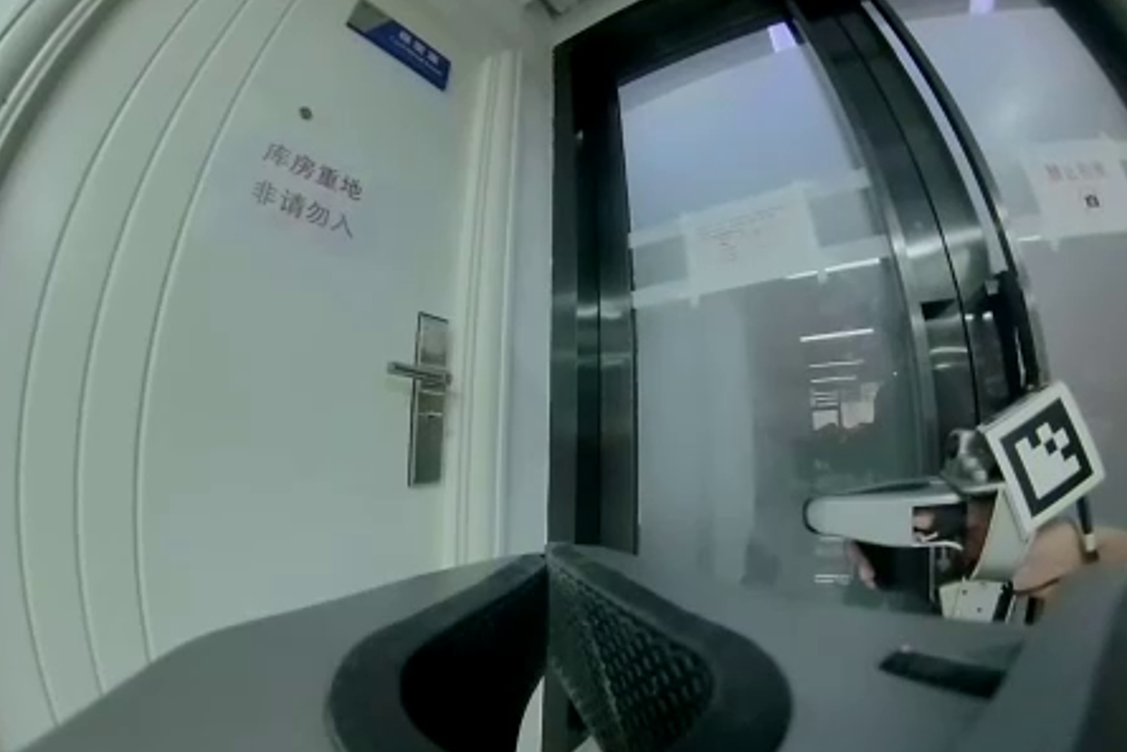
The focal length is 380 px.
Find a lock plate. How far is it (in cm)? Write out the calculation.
Location: (426, 431)
Endpoints: (425, 485), (432, 316)
Size in pixels = sqrt((432 - 425)^2 + (485 - 316)^2) = 169 px
True size: about 33.7 cm
Depth = focal length * true size / size in pixels = 380 * 33.7 / 169 = 75.8 cm
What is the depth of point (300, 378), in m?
0.54
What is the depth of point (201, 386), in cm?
42.5
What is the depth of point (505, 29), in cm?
103.9
